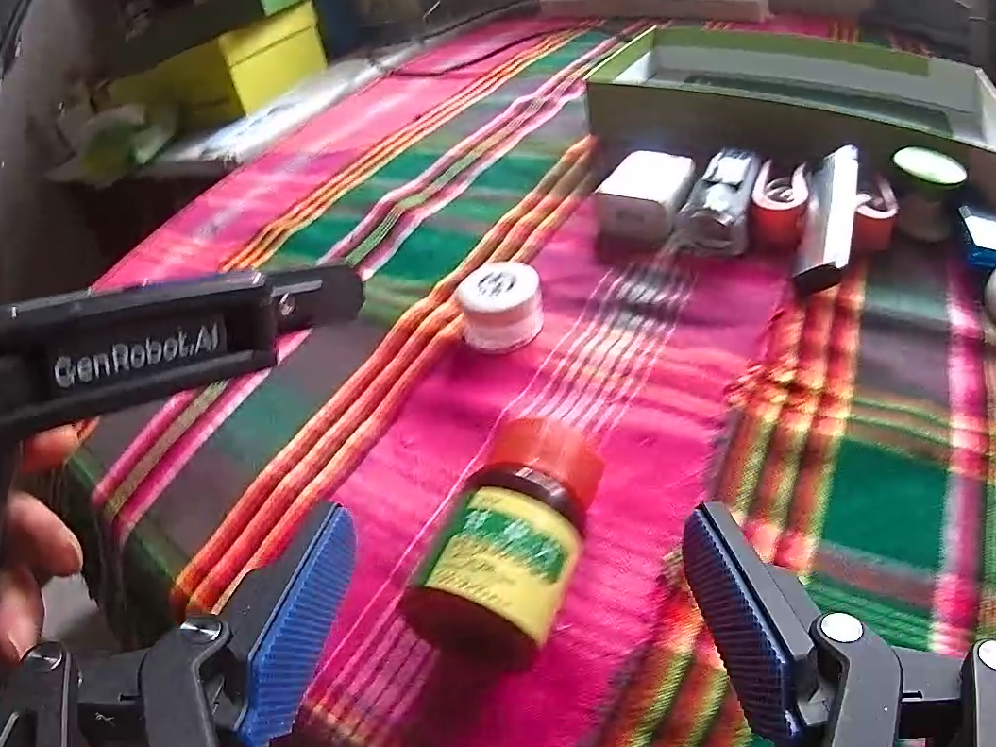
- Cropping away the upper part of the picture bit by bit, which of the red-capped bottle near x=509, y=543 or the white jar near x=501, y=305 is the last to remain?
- the red-capped bottle
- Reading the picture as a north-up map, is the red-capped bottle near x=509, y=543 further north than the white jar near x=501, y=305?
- no
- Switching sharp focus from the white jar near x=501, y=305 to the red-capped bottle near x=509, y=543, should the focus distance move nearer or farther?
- nearer
